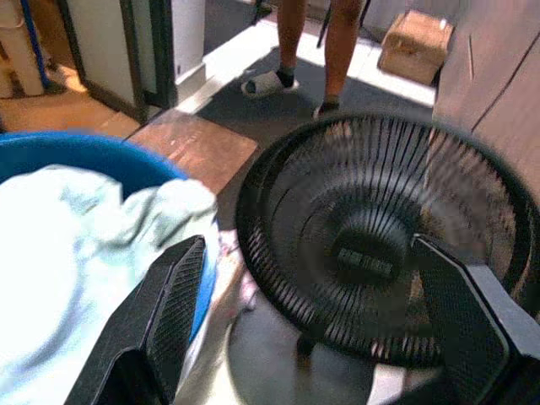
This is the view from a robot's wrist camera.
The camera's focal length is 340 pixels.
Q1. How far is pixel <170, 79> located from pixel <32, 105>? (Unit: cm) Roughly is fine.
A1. They're about 45 cm apart.

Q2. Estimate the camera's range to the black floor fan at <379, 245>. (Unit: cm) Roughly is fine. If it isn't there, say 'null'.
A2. I'd estimate 37 cm.

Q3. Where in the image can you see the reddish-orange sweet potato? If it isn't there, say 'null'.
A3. null

